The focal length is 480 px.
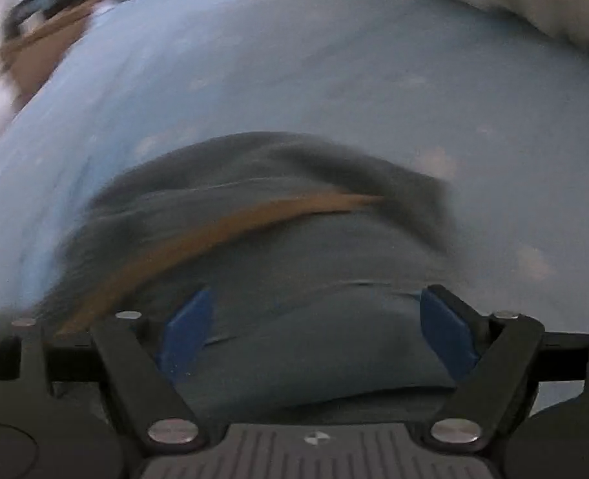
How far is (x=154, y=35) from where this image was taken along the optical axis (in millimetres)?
841

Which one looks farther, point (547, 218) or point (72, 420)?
point (547, 218)

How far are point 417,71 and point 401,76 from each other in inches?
0.72

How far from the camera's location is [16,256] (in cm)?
47.6

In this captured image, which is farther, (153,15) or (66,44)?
(66,44)

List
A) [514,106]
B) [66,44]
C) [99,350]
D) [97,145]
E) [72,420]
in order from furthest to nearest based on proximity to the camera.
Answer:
1. [66,44]
2. [97,145]
3. [514,106]
4. [99,350]
5. [72,420]

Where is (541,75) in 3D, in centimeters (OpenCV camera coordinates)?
(23.6, -15.2, 39.5)

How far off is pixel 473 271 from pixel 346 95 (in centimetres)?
25.4

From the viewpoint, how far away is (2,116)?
1.19 meters

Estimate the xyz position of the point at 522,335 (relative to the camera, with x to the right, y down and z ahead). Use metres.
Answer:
(0.044, 0.020, 0.086)

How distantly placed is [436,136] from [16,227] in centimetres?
48.7

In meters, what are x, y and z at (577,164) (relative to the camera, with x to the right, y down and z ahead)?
(0.214, -0.052, 0.316)

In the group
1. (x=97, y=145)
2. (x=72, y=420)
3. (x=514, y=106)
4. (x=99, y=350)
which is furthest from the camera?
(x=97, y=145)

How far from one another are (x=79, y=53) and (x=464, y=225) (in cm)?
99.2

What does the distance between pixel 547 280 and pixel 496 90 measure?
214 mm

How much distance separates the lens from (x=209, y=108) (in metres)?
0.55

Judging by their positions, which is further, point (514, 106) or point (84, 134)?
point (84, 134)

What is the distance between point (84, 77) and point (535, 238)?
835mm

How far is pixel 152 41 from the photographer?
82.0 cm

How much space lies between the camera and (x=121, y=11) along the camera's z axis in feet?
3.65

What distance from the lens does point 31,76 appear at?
4.041ft

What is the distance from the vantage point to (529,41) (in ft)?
1.43

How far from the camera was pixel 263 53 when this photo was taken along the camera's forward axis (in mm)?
611
